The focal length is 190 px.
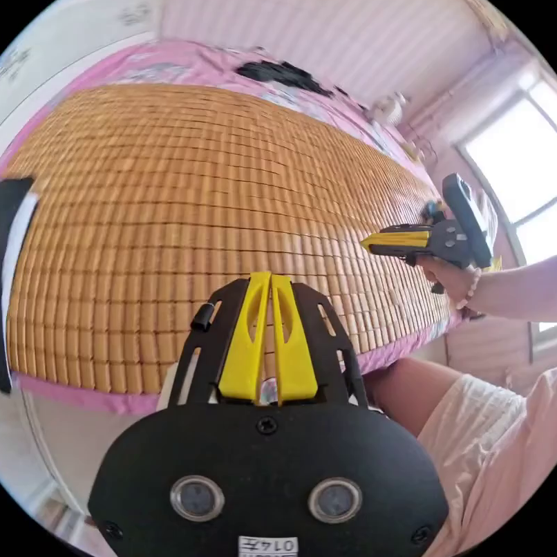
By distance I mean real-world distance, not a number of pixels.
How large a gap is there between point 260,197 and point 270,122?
0.353 meters

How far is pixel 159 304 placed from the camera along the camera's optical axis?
0.800 ft

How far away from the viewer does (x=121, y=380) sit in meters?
0.193

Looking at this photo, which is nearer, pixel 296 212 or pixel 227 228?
pixel 227 228

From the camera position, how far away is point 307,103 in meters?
0.702

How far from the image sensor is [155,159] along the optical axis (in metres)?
0.308

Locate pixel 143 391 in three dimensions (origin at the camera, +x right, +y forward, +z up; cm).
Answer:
(-18.3, 20.1, -15.6)

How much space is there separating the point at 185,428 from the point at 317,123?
0.923 m

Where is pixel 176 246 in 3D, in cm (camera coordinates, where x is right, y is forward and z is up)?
(-15.9, 27.7, 5.0)

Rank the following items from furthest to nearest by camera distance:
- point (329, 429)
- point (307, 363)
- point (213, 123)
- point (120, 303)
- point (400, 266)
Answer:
1. point (400, 266)
2. point (213, 123)
3. point (120, 303)
4. point (307, 363)
5. point (329, 429)

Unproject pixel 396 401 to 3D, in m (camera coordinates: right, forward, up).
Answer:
(0.345, 0.444, -0.359)

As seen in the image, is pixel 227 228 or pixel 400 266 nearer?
pixel 227 228

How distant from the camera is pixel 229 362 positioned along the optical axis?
70mm

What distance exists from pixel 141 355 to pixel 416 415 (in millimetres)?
595

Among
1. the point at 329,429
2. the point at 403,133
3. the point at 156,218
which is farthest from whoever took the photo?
the point at 403,133

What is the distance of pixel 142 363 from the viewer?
8.36 inches

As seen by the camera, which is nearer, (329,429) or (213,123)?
(329,429)

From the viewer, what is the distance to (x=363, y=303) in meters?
0.402

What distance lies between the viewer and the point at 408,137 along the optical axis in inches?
59.80

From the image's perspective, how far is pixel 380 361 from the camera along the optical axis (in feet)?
1.340

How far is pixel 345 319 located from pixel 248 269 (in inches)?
8.35

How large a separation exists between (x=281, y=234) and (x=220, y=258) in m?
0.130

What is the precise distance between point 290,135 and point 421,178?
1115mm
